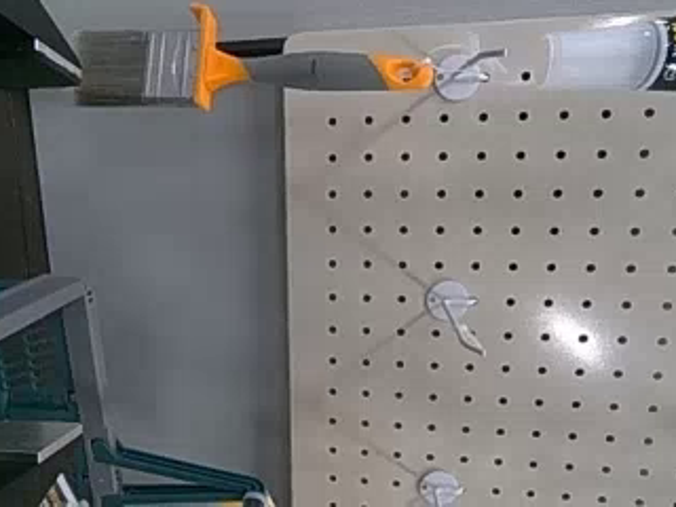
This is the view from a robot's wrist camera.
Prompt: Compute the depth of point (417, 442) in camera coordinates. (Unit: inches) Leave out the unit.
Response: 16.1

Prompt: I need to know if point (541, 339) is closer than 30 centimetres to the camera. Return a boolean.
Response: False

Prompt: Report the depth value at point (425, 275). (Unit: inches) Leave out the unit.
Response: 15.1

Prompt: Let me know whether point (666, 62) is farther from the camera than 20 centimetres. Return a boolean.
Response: True

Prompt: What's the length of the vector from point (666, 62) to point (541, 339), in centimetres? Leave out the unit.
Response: 21.4

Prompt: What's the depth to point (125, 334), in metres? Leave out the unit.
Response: 0.454

